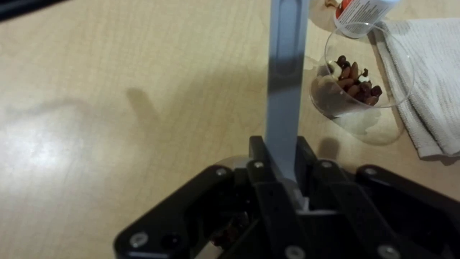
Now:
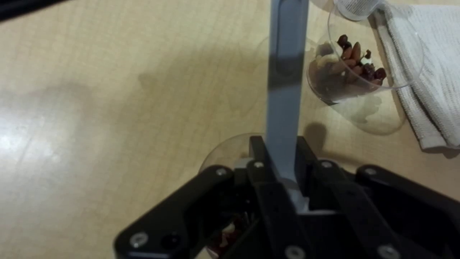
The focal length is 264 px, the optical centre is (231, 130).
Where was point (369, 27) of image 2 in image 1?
[368, 43]
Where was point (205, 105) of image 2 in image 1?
[219, 124]
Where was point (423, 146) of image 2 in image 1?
[421, 154]
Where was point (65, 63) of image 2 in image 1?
[98, 92]
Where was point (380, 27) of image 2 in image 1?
[379, 43]
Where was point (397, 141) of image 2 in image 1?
[396, 150]
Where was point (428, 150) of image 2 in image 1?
[425, 158]
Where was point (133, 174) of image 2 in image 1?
[158, 187]
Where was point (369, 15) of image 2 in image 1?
[368, 32]
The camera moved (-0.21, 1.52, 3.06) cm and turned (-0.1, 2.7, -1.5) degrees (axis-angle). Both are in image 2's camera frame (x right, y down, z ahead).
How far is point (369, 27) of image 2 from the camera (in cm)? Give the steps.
Same point in image 1: (368, 43)
Lens distortion: small
Corrected for the turn = (368, 43) rotated by (0.1, -2.7, 1.5) degrees = (355, 48)
Parallax in y = 48 - 27 = 21 px
Pixels from centre = 48 - 130 = -82 px
Depth = (focal length * move down - pixels from centre * move ahead) / parallax = (264 * 1.52 - (-82) * 3.06) / 21 = (401.28 - (-250.92)) / 21 = 652.2 / 21 = 31.1 cm
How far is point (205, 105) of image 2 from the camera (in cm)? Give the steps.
Same point in image 1: (219, 124)
Lens distortion: small
Corrected for the turn = (219, 124) rotated by (0.1, -2.7, 1.5) degrees = (207, 123)
Parallax in y = 123 - 105 = 18 px
Pixels from centre = 123 - 130 = -7 px
Depth = (focal length * move down - pixels from centre * move ahead) / parallax = (264 * 1.52 - (-7) * 3.06) / 18 = (401.28 - (-21.42)) / 18 = 422.7 / 18 = 23.5 cm
